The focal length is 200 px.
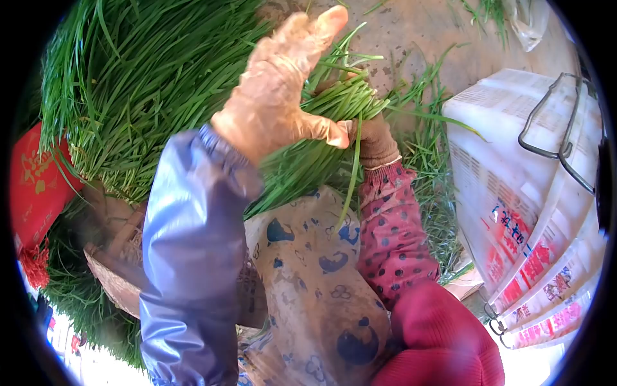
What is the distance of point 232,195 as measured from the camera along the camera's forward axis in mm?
138

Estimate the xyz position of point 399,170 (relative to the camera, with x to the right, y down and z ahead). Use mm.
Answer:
(135, -27, 277)

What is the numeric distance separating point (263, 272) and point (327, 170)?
0.578ft

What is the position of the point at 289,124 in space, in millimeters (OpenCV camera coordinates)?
(-18, -54, 160)

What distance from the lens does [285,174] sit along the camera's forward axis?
311 mm

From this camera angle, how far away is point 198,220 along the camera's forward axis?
12.3 centimetres

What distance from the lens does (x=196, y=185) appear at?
0.117 m

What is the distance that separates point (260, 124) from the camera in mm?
145

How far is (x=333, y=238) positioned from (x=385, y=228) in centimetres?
11.2

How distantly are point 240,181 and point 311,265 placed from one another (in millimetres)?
169

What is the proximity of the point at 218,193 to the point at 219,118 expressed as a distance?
6.5cm

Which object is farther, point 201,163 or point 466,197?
point 466,197

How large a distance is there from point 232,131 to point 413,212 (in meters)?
0.271

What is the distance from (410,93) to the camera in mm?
360

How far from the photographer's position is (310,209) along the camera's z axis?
1.158 feet

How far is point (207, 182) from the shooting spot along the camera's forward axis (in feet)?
0.388

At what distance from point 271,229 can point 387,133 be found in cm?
20.8

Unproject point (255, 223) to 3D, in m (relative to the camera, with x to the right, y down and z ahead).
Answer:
(-0.092, 0.058, 0.315)

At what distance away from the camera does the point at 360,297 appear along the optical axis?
0.684 ft
